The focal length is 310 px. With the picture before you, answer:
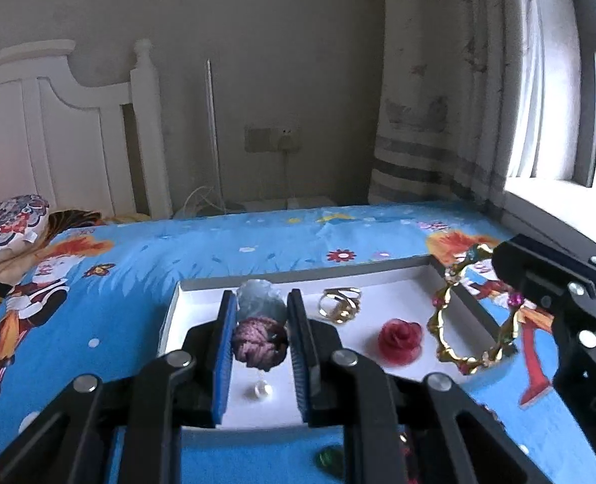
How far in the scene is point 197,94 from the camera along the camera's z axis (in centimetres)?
83.8

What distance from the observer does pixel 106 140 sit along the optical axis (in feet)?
2.662

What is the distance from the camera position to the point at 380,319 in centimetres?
30.0

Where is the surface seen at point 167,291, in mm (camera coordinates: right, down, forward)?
(-151, 60, 338)

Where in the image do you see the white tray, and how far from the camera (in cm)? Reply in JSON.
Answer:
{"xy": [169, 321], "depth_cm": 25.8}

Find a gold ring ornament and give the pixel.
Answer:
[339,305]

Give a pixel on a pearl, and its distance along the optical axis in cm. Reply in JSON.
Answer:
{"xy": [262, 390], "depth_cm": 21.6}

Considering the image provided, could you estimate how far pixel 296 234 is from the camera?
0.469 m

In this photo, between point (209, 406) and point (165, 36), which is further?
point (165, 36)

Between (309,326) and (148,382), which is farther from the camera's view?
(309,326)

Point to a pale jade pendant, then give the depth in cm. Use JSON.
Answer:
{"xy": [260, 303], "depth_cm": 12.2}

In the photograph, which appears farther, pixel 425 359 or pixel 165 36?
pixel 165 36

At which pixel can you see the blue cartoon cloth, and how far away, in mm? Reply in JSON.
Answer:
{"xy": [102, 325], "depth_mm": 276}

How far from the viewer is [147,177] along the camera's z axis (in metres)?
0.878

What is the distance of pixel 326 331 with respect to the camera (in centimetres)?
9.8

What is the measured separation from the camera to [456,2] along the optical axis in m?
0.489

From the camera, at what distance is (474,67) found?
0.509 meters

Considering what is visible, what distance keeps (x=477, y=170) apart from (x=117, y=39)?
1.053 meters

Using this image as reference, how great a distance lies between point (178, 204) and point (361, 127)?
0.669 metres

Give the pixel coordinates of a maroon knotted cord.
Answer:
(258, 342)

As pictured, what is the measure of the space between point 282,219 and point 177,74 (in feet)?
2.110

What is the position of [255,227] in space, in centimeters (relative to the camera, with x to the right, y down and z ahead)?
(-6.7, -2.2, 48.6)

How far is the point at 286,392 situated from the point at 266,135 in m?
0.858
